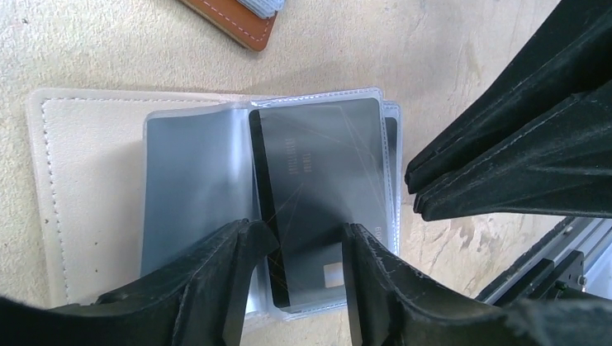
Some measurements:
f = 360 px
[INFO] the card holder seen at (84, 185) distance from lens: 0.119 m
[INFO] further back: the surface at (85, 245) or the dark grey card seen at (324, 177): the dark grey card seen at (324, 177)
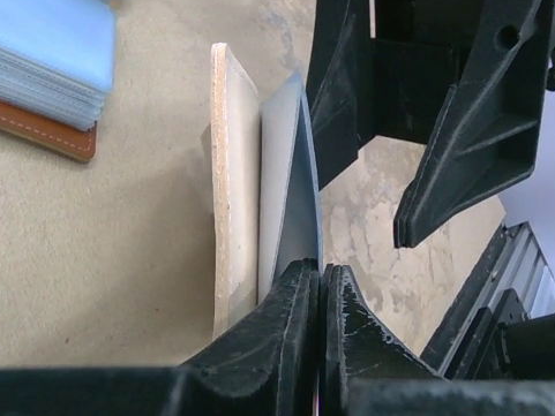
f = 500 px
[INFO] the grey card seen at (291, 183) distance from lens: 0.132 m
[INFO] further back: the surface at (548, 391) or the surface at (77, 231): the surface at (77, 231)
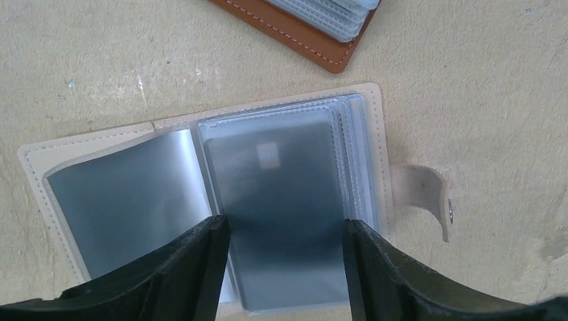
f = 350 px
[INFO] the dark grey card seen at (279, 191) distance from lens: 0.149 m
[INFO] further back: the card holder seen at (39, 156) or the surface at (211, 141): the card holder seen at (39, 156)
